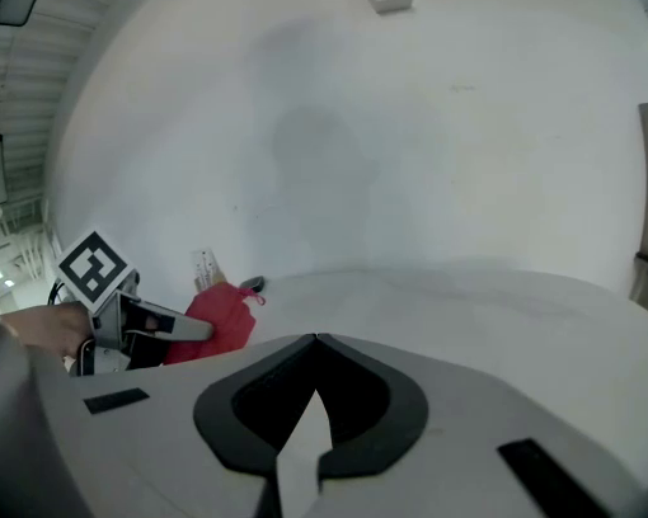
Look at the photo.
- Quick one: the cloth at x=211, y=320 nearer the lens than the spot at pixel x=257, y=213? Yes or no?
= yes
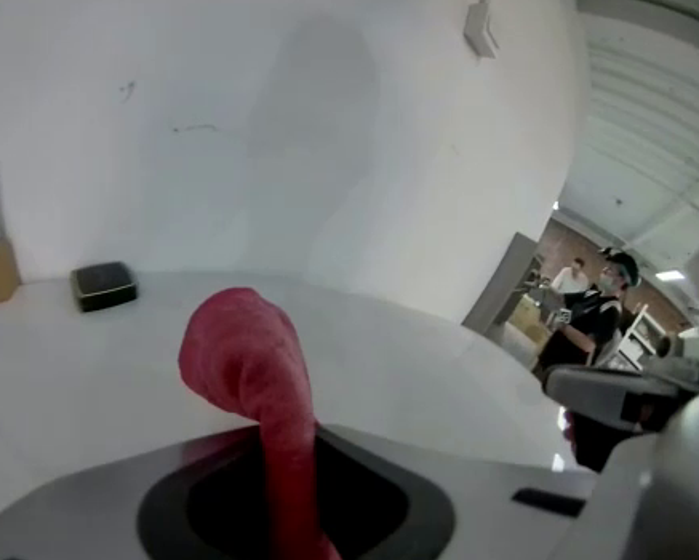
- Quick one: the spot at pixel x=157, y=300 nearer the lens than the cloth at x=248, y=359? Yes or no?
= no
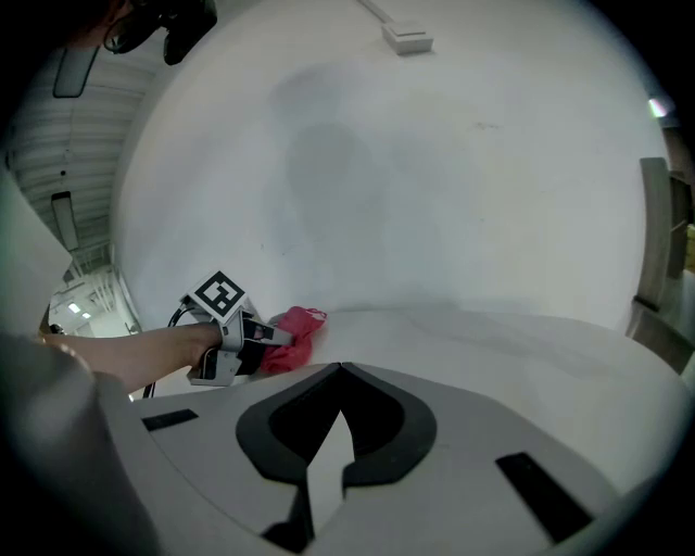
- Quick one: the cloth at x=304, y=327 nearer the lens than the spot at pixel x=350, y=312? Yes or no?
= yes
